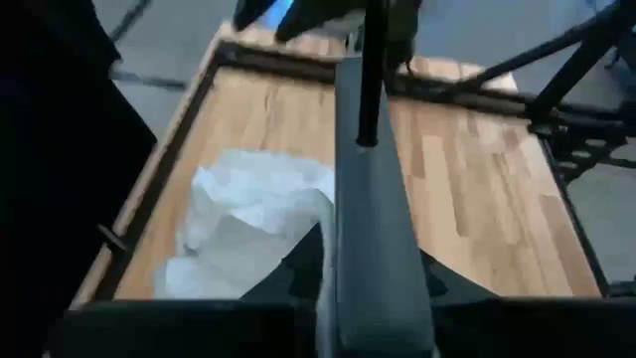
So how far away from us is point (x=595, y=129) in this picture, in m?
0.659
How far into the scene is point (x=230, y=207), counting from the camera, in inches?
18.7
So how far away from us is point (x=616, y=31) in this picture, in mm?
557
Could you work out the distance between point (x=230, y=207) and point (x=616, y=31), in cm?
72.0
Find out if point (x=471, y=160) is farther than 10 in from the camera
Yes
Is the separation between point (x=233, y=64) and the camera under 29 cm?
No
